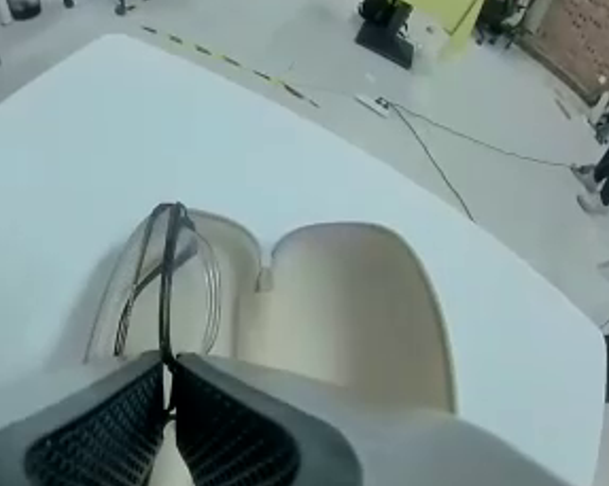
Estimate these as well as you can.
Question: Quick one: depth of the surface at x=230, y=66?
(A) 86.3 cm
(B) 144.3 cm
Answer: (B) 144.3 cm

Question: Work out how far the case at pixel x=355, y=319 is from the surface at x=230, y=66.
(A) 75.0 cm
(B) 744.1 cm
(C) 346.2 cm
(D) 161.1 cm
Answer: (D) 161.1 cm

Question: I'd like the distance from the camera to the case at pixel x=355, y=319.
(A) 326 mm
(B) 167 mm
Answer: (B) 167 mm

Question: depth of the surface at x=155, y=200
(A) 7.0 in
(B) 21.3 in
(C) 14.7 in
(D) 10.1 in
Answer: (A) 7.0 in

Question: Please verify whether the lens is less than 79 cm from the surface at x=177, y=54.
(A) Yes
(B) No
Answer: (B) No

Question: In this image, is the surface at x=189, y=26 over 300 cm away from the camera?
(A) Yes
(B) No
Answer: (B) No

